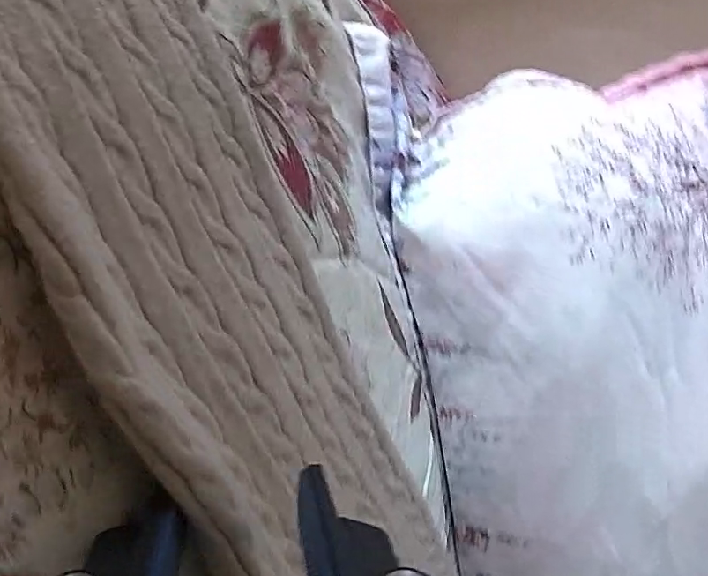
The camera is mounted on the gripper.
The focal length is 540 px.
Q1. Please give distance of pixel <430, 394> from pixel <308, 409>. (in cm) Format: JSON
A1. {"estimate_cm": 15.4}

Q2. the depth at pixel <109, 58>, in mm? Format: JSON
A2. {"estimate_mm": 105}

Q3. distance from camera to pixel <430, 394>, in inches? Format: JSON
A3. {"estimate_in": 11.8}

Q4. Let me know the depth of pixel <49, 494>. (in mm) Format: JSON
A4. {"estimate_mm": 84}

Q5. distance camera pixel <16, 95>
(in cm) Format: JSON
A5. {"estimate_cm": 8.1}

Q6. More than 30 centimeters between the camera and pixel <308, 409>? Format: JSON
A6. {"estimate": false}

